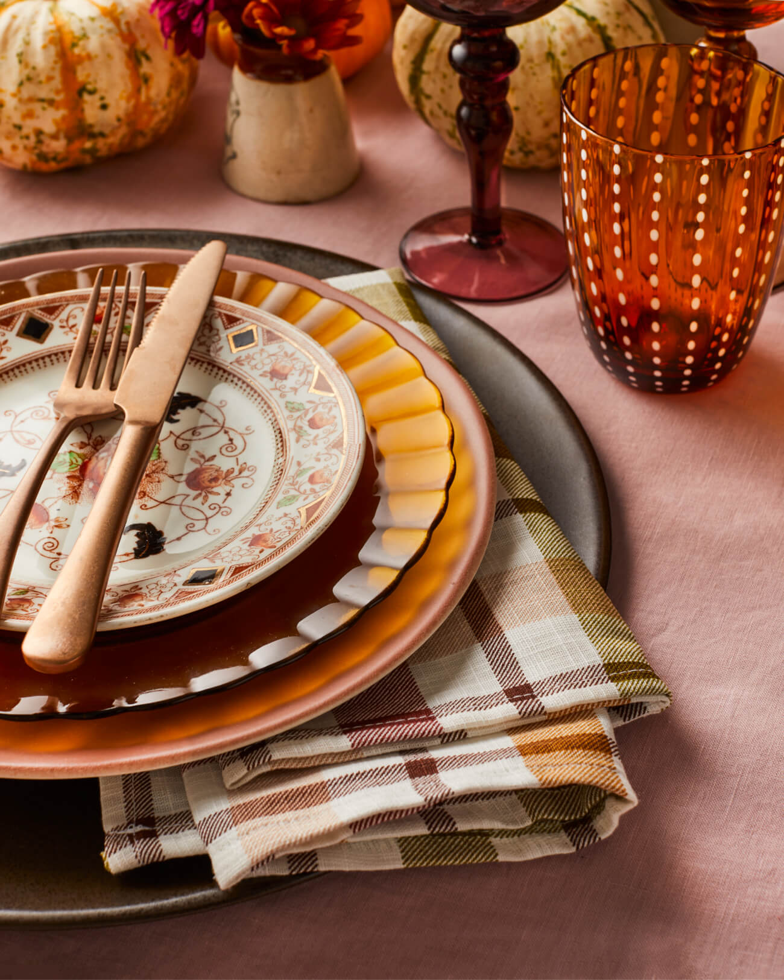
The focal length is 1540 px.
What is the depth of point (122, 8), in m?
0.868
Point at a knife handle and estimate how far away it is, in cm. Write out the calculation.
Position in the image: (88, 561)
Endpoints: (45, 671), (145, 426)
Apparent size = √((145 − 45)² + (671 − 426)²) = 265 px
Actual size ≈ 9.4 cm
Depth = focal length × actual size ÷ apparent size = 1540 × 9.4 ÷ 265 = 54.6 cm
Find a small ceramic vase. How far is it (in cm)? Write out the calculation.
Position in the image: (287, 128)
Endpoints: (266, 48), (307, 201)
Apparent size = √((307 − 266)² + (201 − 48)²) = 158 px
Actual size ≈ 8.9 cm
Depth = focal length × actual size ÷ apparent size = 1540 × 8.9 ÷ 158 = 86.7 cm
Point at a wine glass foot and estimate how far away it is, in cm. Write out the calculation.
Position in the image: (490, 265)
Endpoints: (400, 253), (567, 261)
Apparent size = √((567 − 400)² + (261 − 253)²) = 167 px
Actual size ≈ 8.9 cm
Depth = focal length × actual size ÷ apparent size = 1540 × 8.9 ÷ 167 = 82.1 cm
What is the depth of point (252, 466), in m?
0.623
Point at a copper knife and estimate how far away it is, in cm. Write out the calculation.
Position in the image: (125, 470)
Endpoints: (45, 672), (216, 240)
Apparent size = √((216 − 45)² + (672 − 240)²) = 465 px
Actual size ≈ 17.8 cm
Depth = focal length × actual size ÷ apparent size = 1540 × 17.8 ÷ 465 = 59.0 cm
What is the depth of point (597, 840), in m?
0.553
